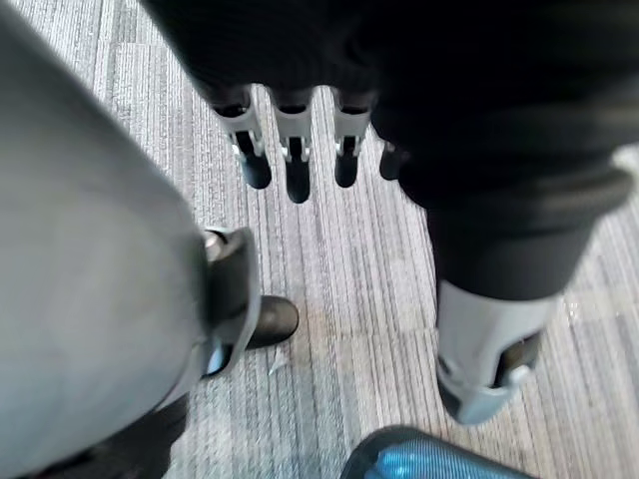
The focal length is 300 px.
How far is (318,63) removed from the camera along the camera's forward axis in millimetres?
64

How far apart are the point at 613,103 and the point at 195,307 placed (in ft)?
0.441

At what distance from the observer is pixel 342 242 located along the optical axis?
1.475 feet

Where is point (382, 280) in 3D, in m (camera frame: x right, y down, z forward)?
(0.081, 0.049, 0.448)

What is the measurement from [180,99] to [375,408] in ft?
1.718

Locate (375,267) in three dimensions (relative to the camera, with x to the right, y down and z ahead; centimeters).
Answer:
(7.2, 3.0, 45.1)

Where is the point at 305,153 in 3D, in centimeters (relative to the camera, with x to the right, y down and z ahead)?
(-1.2, -4.9, 15.5)

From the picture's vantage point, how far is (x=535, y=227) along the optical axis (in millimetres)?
47

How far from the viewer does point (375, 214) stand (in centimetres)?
47.7

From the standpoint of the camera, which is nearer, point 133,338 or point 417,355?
point 133,338

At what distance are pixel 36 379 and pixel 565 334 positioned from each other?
64.9cm

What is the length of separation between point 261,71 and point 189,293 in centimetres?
8.7

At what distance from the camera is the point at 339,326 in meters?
0.415

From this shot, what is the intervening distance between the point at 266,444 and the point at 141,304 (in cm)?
34.5

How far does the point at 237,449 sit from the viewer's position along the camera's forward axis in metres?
0.355

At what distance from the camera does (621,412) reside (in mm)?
496

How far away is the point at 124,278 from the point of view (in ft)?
0.290

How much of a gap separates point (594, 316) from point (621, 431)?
18.7 cm

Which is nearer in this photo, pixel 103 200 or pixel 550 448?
pixel 103 200

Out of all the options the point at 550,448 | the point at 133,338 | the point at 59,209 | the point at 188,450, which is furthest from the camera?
the point at 550,448

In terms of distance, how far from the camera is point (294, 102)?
0.339 feet

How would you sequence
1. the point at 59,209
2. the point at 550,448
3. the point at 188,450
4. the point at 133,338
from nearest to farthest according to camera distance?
the point at 59,209, the point at 133,338, the point at 188,450, the point at 550,448

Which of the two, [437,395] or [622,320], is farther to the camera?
[622,320]
